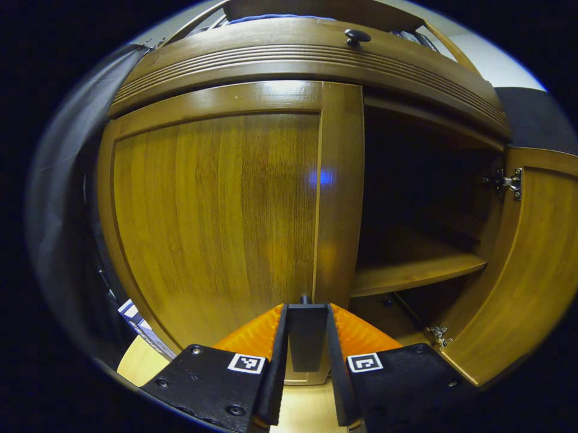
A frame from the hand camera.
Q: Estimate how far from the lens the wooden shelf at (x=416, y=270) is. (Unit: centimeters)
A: Around 19.5 centimeters
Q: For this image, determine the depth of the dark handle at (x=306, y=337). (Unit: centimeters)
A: Around 13.4 centimeters
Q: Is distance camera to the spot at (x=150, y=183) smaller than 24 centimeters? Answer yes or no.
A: Yes
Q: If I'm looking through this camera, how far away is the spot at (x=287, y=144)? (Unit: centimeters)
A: Around 13.0 centimeters
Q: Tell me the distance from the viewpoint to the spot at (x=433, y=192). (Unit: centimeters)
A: Around 33.4 centimeters
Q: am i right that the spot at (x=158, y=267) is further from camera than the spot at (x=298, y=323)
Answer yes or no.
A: Yes
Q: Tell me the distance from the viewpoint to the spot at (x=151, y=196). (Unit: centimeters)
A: Around 14.2 centimeters
